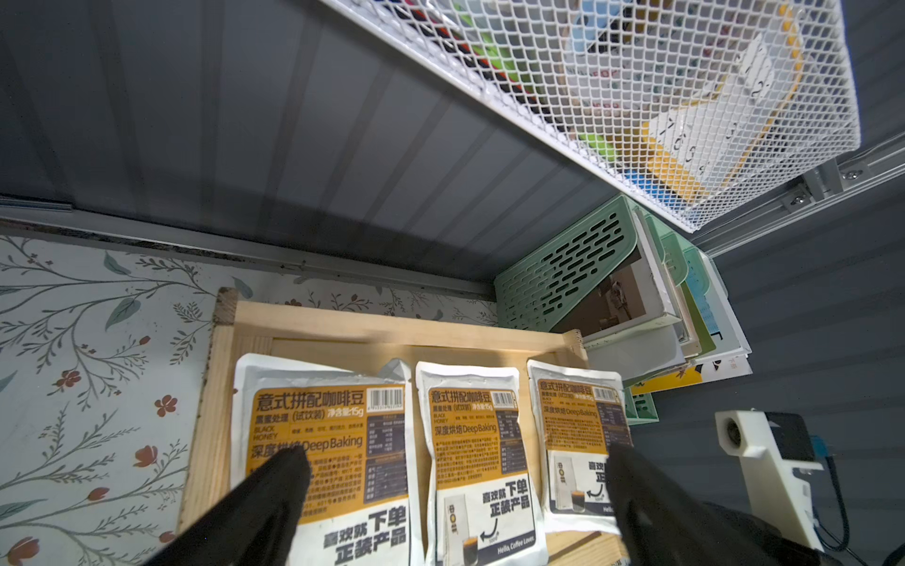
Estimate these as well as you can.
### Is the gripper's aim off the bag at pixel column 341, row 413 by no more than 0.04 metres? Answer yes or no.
No.

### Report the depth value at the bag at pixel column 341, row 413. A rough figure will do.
Around 0.16 metres.

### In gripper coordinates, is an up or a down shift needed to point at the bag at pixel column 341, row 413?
Down.

